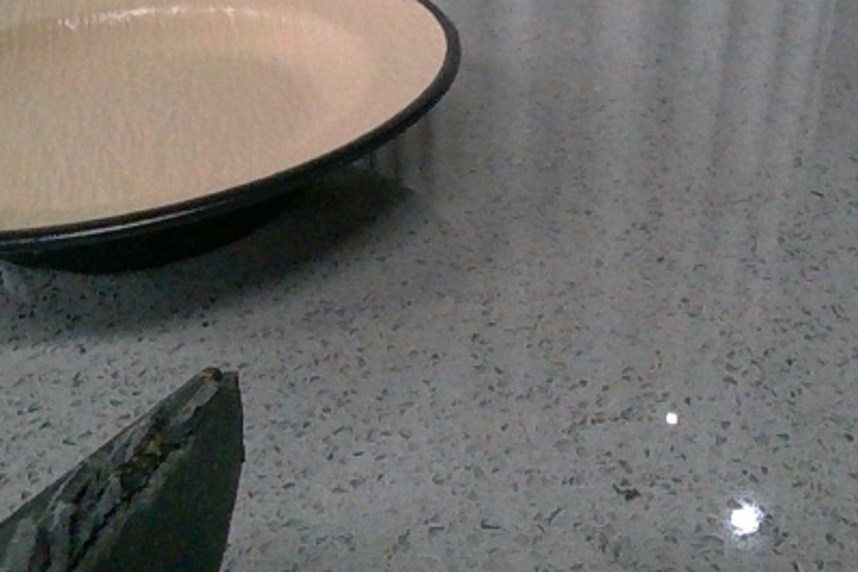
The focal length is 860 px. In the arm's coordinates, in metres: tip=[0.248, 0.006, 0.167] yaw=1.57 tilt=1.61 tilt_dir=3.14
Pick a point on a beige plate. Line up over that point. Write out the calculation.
Beige plate: pixel (91, 87)
Where the gripper would land: below the picture
Error right in the picture ~ -0.167 m
Error up in the picture ~ 0.233 m
Picture right, in the arm's axes = (cos(yaw), sin(yaw)) = (cos(1.57), sin(1.57)) = (0.001, 1.000)
Picture up, in the arm's axes = (-sin(yaw), cos(yaw)) = (-1.000, 0.001)
Move = error right * picture right + error up * picture up = -0.167 * (0.001, 1.000) + 0.233 * (-1.000, 0.001) = (-0.233, -0.167) m
Target = tip + move = (0.248, 0.006) + (-0.233, -0.167) = (0.015, -0.161) m
Distance to move = sqrt((-0.233)**2 + (-0.167)**2) = 0.287 m
Lined up already (within 0.02 m)? 0.287 >= 0.02, so no
